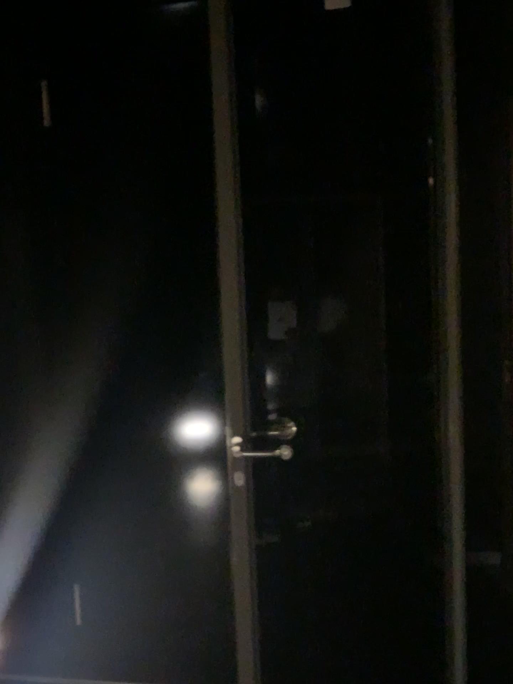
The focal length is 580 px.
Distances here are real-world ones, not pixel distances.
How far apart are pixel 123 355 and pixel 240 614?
1.01m

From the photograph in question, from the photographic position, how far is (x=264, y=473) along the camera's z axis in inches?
79.9

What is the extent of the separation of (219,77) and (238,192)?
0.35 metres

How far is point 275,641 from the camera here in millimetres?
2070

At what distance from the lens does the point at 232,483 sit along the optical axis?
6.07 feet

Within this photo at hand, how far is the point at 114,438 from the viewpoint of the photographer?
2.12 metres

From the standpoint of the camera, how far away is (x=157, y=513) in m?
2.12

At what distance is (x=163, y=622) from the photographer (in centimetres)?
214

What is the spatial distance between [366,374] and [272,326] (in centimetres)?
36

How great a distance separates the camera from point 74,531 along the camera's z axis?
218 centimetres

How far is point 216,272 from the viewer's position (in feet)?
6.41

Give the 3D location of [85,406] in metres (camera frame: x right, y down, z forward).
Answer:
(-0.63, 0.27, 2.13)

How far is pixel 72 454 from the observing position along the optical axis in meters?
2.16

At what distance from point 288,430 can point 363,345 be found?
1.27 feet

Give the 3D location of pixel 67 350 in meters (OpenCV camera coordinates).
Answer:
(-0.70, 0.06, 2.13)

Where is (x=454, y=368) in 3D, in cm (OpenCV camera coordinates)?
(65, 11, 188)

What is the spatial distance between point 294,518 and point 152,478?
535 mm

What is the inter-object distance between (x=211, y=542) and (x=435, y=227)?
1.34 meters
